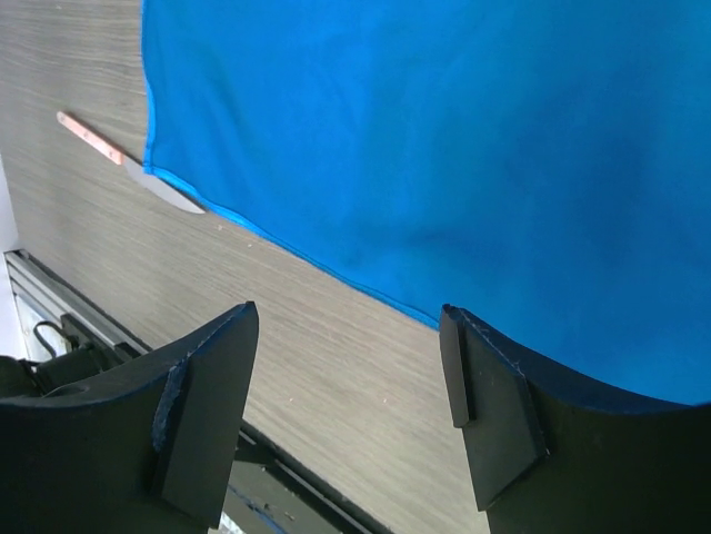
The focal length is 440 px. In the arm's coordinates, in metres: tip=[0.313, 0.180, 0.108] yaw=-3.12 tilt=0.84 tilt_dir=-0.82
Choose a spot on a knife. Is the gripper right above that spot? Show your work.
Knife: pixel (151, 183)
Spot straight below the gripper: (462, 261)
Gap right in the image ≈ -0.287 m
Gap up in the image ≈ 0.021 m
Image right, in the arm's axes = (cos(yaw), sin(yaw)) = (cos(-3.12), sin(-3.12)) = (-1.000, -0.022)
Image up, in the arm's axes = (-sin(yaw), cos(yaw)) = (0.022, -1.000)
Move = gap right × image right + gap up × image up = -0.287 × (-1.000, -0.022) + 0.021 × (0.022, -1.000) = (0.287, -0.015) m
Goal = tip + move = (0.313, 0.180) + (0.287, -0.015) = (0.600, 0.165) m
Length of the move = √(0.287² + (-0.015)²) = 0.287 m
Lined up (within 0.02 m)? 0.287 ≥ 0.02, so no
